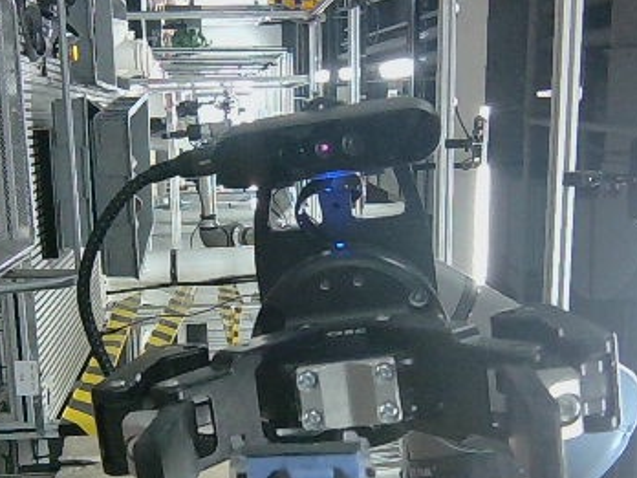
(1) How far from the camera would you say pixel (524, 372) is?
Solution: About 0.224 m from the camera.
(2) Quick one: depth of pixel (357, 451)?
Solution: Approximately 0.183 m.
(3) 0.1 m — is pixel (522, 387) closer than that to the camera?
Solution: no
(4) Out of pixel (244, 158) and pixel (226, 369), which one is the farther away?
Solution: That would be pixel (244, 158).
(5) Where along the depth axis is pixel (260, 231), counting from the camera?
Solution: That's 0.315 m.
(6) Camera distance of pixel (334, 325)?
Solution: Somewhere near 0.276 m.
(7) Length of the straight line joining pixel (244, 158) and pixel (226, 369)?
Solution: 0.094 m
